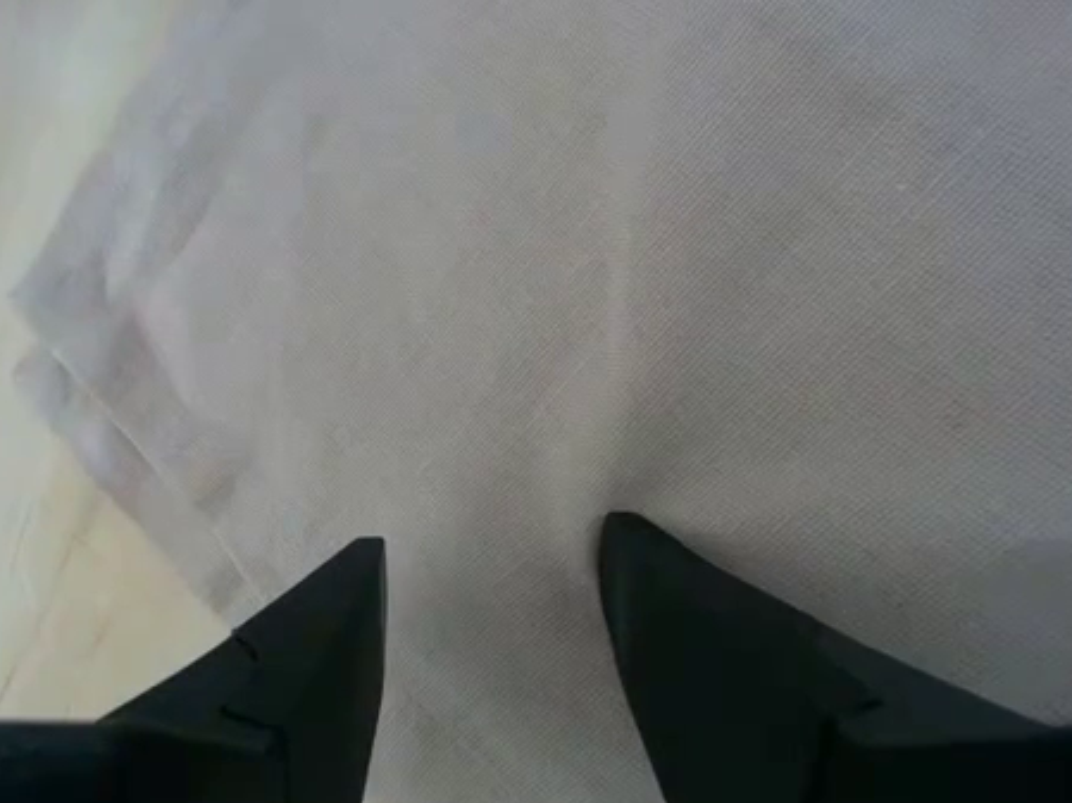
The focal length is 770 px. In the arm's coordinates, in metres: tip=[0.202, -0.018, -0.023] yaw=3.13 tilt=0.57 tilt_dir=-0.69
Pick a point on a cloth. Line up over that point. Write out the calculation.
Cloth: at (577, 277)
Going straight down, the gripper lands at: (498, 570)
Gap right in the image ≈ 0.012 m
Gap up in the image ≈ 0.041 m
Image right, in the arm's axes = (cos(yaw), sin(yaw)) = (cos(3.13), sin(3.13)) = (-1.000, 0.012)
Image up, in the arm's axes = (-sin(yaw), cos(yaw)) = (-0.012, -1.000)
Move = gap right × image right + gap up × image up = 0.012 × (-1.000, 0.012) + 0.041 × (-0.012, -1.000) = (-0.012, -0.041) m
Goal = tip + move = (0.202, -0.018) + (-0.012, -0.041) = (0.190, -0.059) m
Distance to move = √((-0.012)² + (-0.041)²) = 0.043 m
Lined up before the move (within 0.02 m)? 0.043 ≥ 0.02, so no
